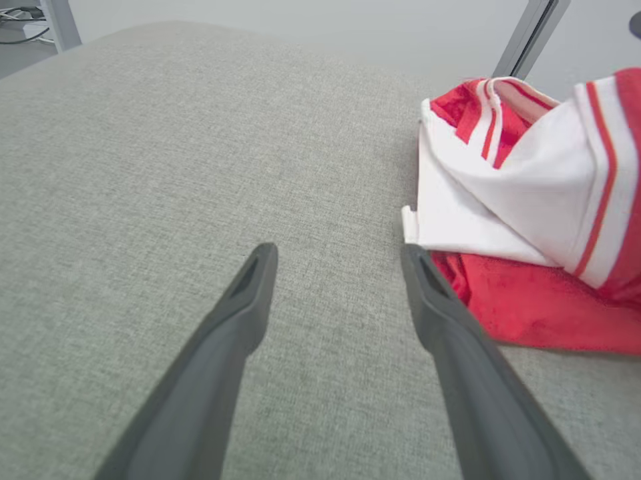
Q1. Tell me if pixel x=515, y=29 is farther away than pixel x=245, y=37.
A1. yes

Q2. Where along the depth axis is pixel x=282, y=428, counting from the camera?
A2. roughly 12.5 cm

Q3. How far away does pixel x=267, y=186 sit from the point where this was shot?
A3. roughly 19.7 cm

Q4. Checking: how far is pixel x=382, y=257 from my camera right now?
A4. roughly 17.2 cm

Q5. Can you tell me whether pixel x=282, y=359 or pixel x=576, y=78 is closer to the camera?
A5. pixel x=282, y=359

